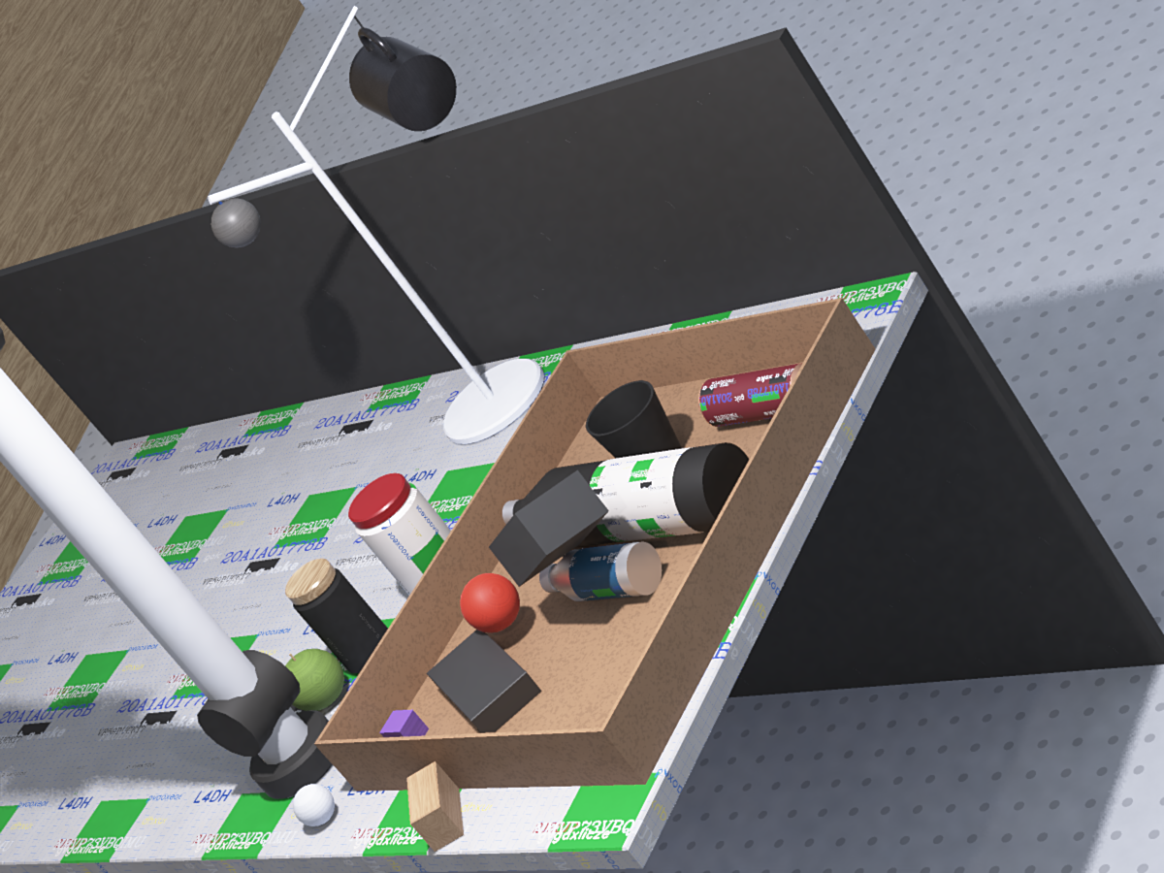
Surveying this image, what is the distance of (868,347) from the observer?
2525 millimetres

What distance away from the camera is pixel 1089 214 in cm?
378.2

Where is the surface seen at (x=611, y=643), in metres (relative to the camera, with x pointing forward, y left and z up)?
(2.387, -0.030, -0.209)

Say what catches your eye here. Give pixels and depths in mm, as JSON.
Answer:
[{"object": "cup", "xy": [631, 422], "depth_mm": 2534}, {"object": "ball", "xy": [313, 805], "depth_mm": 2416}]

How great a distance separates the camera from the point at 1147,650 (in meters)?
2.899

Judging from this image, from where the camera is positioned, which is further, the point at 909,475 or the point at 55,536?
the point at 55,536

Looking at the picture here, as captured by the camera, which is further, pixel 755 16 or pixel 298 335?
pixel 755 16

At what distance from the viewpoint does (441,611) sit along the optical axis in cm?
256.6

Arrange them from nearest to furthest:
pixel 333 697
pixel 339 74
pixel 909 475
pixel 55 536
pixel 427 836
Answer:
pixel 427 836, pixel 333 697, pixel 909 475, pixel 55 536, pixel 339 74

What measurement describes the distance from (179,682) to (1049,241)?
5.458 feet

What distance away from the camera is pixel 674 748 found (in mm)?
2201

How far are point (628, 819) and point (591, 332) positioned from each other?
0.894 meters

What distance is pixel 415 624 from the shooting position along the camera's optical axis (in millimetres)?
2536

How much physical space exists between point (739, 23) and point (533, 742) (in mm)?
3222

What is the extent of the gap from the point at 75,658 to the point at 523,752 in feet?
3.370

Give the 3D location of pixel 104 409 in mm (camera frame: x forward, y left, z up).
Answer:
(3508, 708, 40)

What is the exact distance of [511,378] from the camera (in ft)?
9.642

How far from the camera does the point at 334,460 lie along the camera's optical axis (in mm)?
3084
